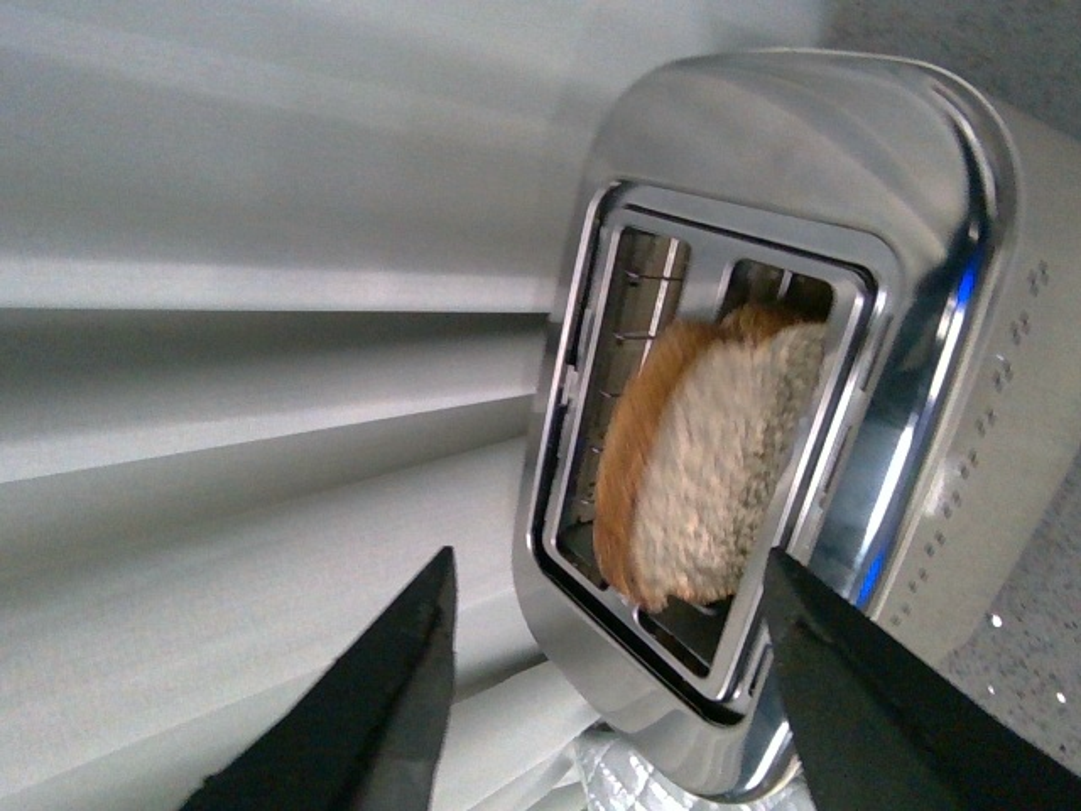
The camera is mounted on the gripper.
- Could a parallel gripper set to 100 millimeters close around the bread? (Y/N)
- Y.
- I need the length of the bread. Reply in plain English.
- around 106 millimeters
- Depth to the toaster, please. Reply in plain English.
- Approximately 168 millimeters.
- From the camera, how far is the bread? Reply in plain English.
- I'd say 203 millimeters.
